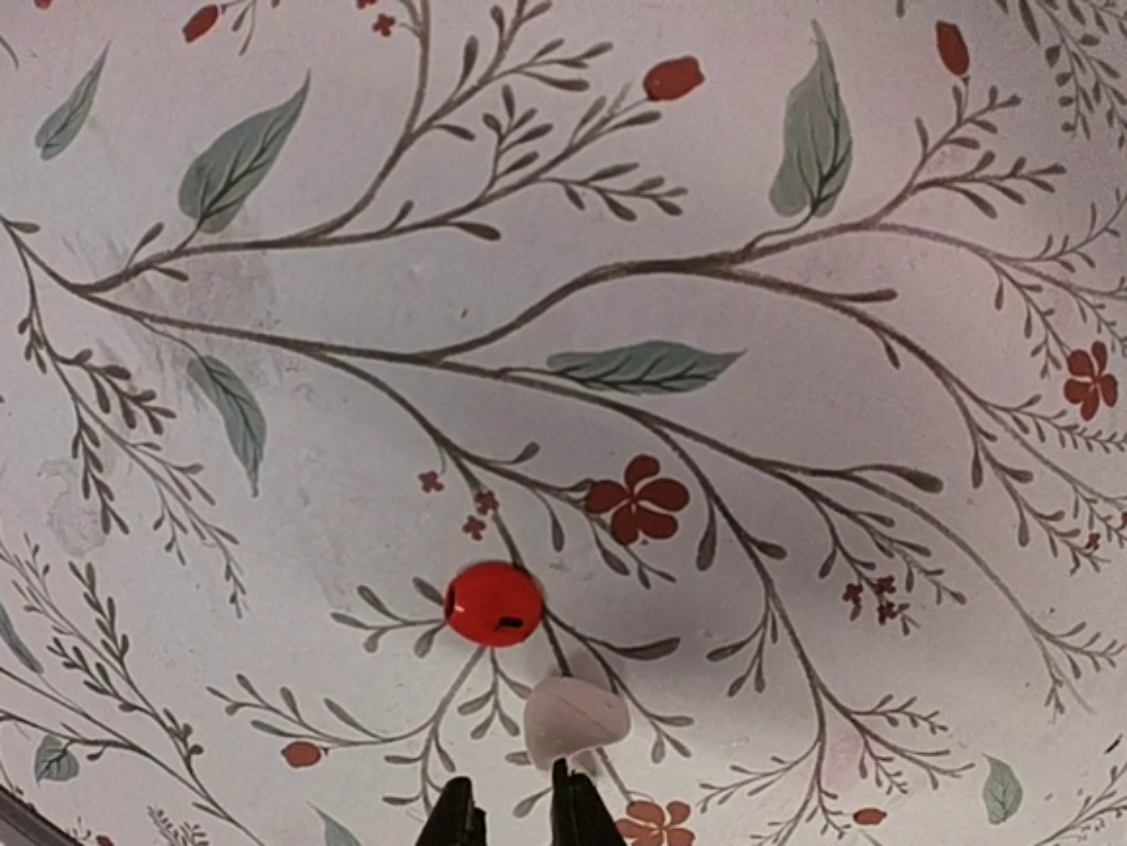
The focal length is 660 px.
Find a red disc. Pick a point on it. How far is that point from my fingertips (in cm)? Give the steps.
Where the fingertips would meet: at (516, 801), depth ≈ 9.3 cm
Red disc: at (494, 601), depth ≈ 11.0 cm
Forward = object depth - fingertip depth = 11.0 - 9.3 = 1.7 cm
Right of the fingertips ≈ -0.4 cm
Down from the fingertips ≈ -2.9 cm
Total distance = √(forward² + right² + down²) = √(1.7² + (-0.4)² + (-2.9)²) = 3.4 cm
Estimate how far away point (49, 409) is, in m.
0.118
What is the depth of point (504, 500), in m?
0.108
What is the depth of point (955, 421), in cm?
9.3
